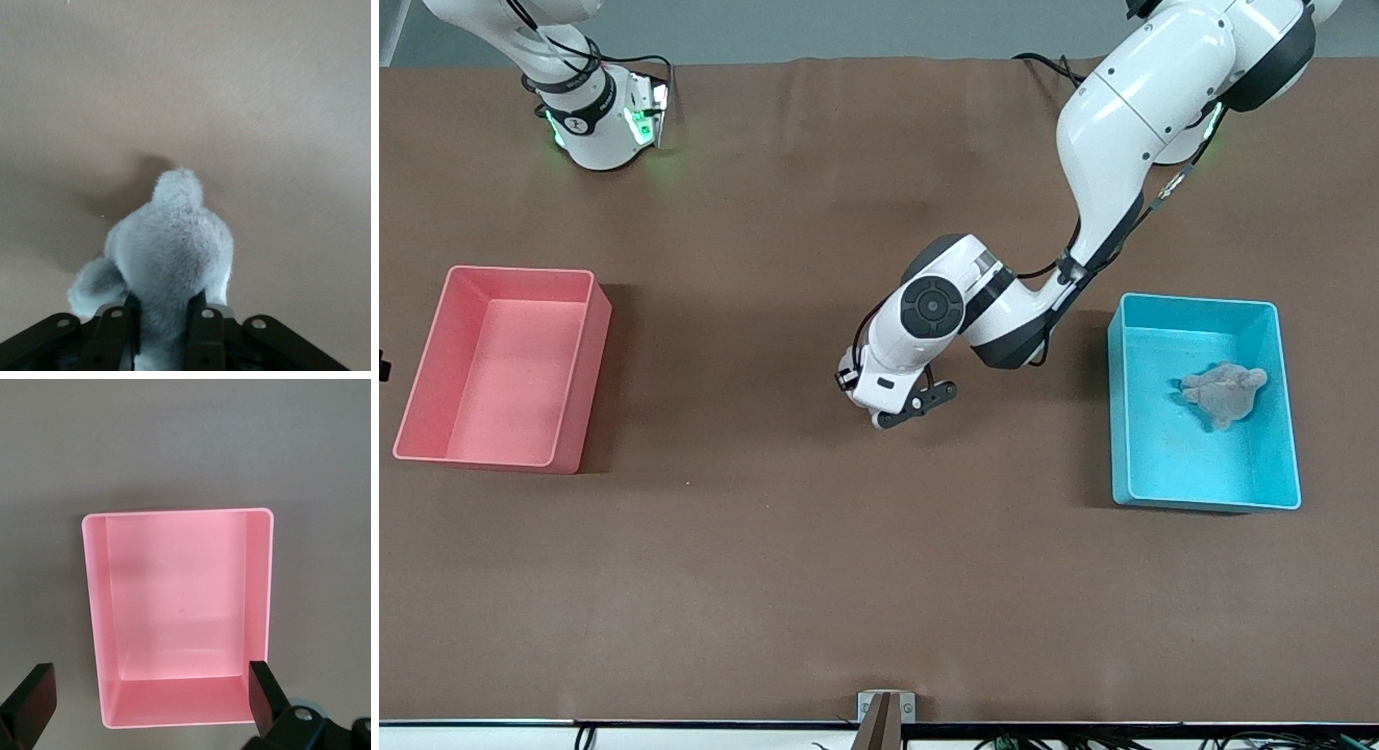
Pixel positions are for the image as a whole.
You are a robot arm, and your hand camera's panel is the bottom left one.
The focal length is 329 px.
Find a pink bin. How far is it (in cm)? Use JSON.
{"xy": [94, 624], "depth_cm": 44.6}
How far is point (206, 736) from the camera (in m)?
0.61
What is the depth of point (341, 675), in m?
0.58
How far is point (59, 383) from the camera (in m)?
0.46
